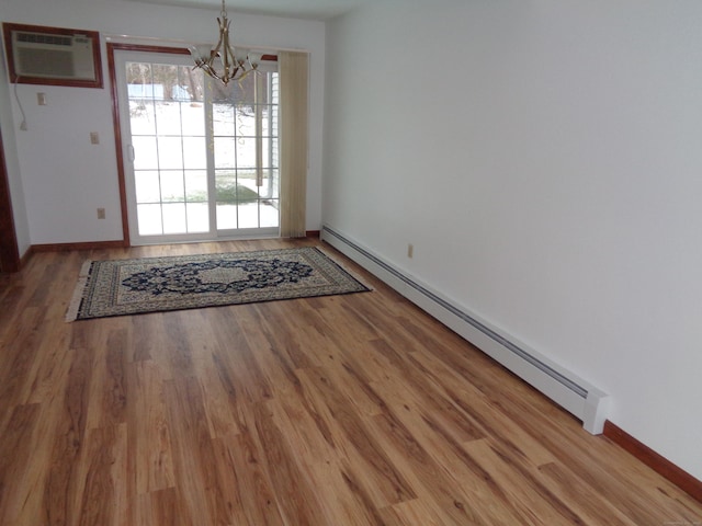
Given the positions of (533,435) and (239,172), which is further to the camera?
(239,172)

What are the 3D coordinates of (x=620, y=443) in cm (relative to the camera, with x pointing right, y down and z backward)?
(126, 84, -233)

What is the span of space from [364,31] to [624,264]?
11.5ft

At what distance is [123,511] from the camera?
1839 mm

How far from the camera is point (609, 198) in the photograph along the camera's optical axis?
7.57ft

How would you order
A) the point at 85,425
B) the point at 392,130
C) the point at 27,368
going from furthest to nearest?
the point at 392,130, the point at 27,368, the point at 85,425

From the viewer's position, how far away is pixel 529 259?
286cm

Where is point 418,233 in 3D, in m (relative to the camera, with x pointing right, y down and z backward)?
(0.55, -0.24, -4.05)

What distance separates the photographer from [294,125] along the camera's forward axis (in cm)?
575

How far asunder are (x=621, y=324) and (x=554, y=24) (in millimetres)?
1540

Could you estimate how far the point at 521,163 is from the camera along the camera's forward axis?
2.86 meters

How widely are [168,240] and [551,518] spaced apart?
4892 mm

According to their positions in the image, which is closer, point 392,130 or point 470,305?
point 470,305

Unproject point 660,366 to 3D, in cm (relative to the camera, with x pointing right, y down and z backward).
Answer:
(133, 44, -214)

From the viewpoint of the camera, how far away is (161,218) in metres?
5.61

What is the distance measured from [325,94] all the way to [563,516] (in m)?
5.02

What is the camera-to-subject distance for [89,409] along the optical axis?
97.2 inches

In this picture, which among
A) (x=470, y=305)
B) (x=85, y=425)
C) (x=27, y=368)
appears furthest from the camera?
(x=470, y=305)

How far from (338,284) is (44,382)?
240 centimetres

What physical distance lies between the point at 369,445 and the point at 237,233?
4.15 meters

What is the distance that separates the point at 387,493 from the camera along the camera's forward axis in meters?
1.98

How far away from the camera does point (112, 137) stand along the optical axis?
16.9 ft

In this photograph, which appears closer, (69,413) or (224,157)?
(69,413)
